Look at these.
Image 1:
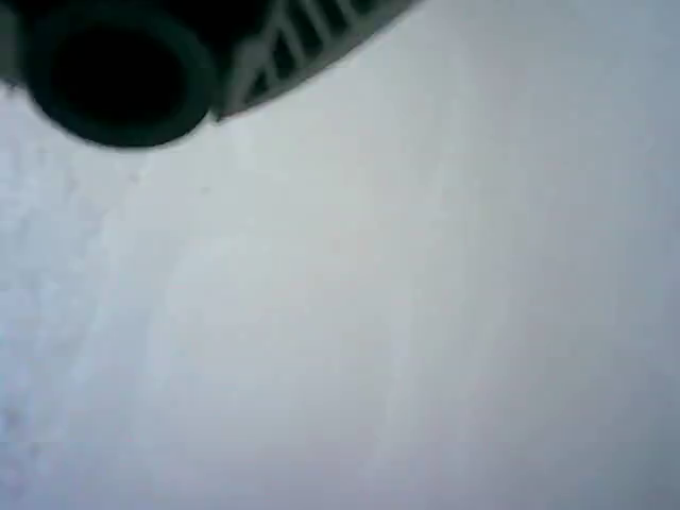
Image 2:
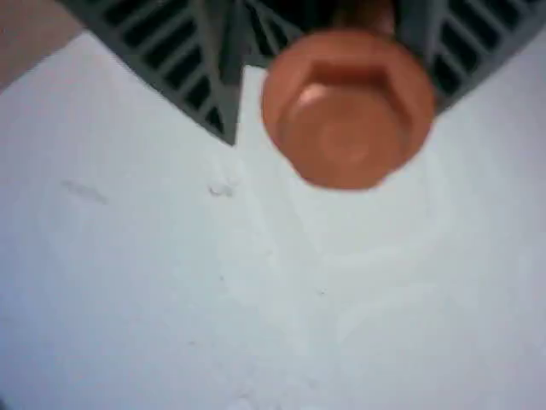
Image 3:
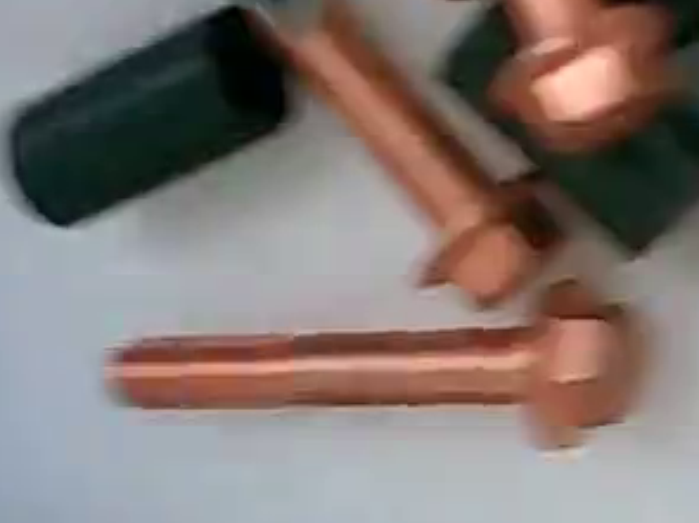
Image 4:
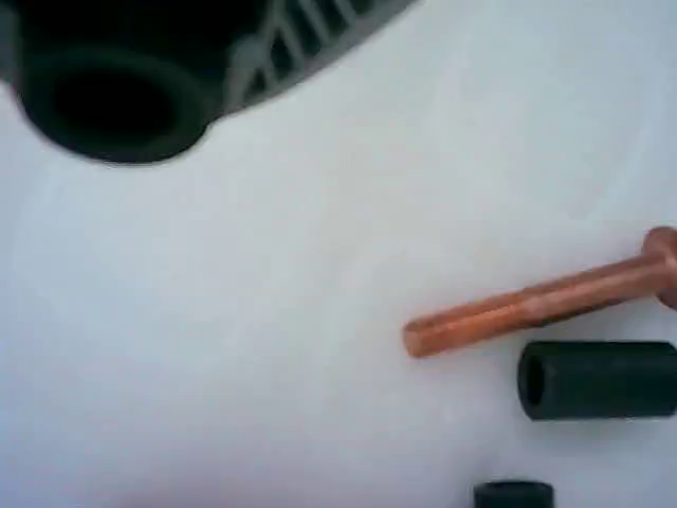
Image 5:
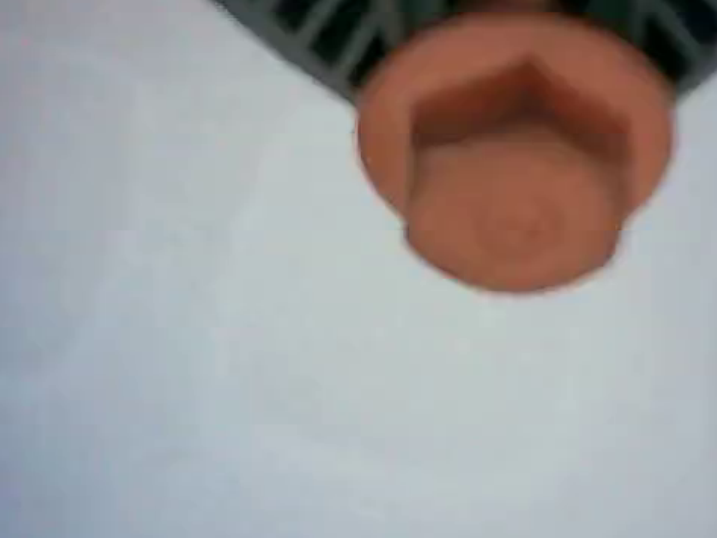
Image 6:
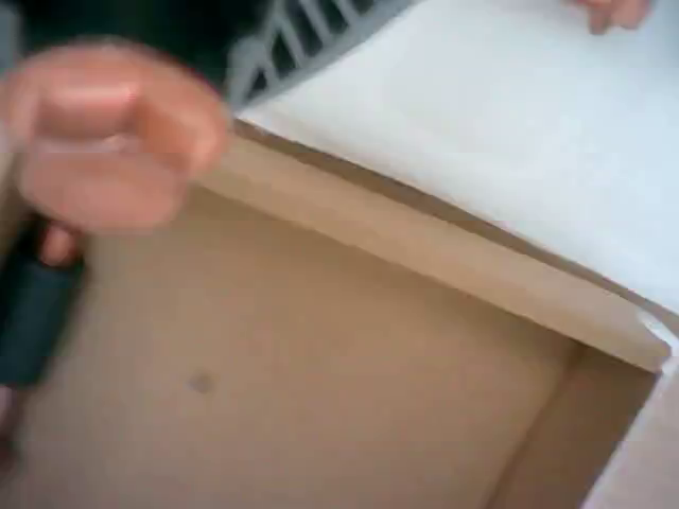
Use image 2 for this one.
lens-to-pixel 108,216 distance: 0.25 metres
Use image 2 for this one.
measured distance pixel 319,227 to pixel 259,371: 0.11 metres
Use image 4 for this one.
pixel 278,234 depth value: 0.26 metres
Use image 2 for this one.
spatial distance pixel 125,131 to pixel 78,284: 0.10 metres
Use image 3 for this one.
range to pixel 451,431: 0.26 metres
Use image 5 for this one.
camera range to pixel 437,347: 0.23 metres
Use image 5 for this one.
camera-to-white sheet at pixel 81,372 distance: 0.22 metres
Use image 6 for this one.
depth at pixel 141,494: 0.23 metres
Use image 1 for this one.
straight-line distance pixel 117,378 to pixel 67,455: 0.06 metres
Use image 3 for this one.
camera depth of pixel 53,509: 0.24 metres
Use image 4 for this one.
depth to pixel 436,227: 0.25 metres
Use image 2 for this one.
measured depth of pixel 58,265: 0.24 metres
